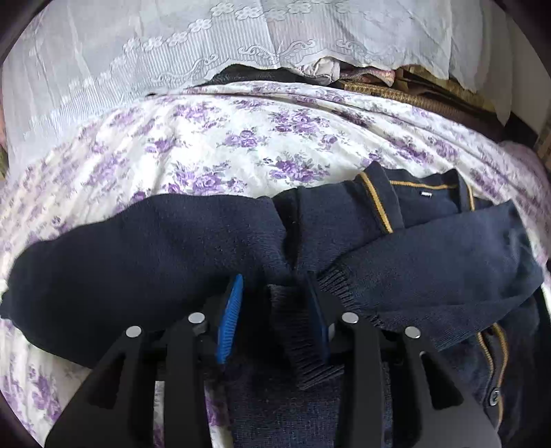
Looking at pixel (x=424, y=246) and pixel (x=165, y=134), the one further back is pixel (x=165, y=134).
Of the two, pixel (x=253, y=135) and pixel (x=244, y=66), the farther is pixel (x=244, y=66).
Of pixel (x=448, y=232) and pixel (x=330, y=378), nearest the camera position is pixel (x=330, y=378).
